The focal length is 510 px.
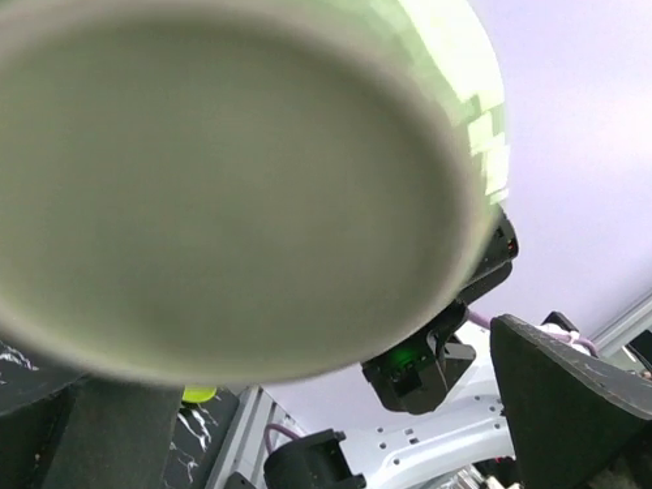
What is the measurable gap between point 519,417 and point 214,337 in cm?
8.8

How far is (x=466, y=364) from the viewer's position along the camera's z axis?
34.5 centimetres

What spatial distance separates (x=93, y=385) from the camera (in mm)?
94

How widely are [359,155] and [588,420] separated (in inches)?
2.77

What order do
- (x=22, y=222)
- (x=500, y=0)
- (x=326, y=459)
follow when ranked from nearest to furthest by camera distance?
1. (x=22, y=222)
2. (x=326, y=459)
3. (x=500, y=0)

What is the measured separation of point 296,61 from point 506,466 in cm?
163.0

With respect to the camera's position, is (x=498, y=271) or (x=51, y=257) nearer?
(x=51, y=257)

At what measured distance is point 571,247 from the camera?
714 mm

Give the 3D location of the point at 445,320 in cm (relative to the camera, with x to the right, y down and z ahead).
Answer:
(7.9, 5.0, 33.2)

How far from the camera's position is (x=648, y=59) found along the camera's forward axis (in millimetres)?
652

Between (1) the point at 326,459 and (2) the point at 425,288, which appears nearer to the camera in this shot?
(2) the point at 425,288

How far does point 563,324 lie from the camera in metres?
0.494

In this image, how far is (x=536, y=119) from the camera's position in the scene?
0.669 meters

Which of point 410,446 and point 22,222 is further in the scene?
point 410,446

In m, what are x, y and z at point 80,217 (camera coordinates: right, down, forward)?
(-0.029, -0.003, 0.060)

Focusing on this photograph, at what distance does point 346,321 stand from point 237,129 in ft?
0.113

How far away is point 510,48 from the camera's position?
64.7 centimetres

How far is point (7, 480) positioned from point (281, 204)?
0.178 feet

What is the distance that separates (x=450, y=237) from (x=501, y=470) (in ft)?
5.215

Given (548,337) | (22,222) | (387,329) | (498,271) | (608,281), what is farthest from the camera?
(608,281)

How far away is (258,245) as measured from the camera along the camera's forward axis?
0.217 ft

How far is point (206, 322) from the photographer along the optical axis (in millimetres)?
75

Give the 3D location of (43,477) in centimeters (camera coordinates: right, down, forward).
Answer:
(-4.3, 3.6, 7.8)
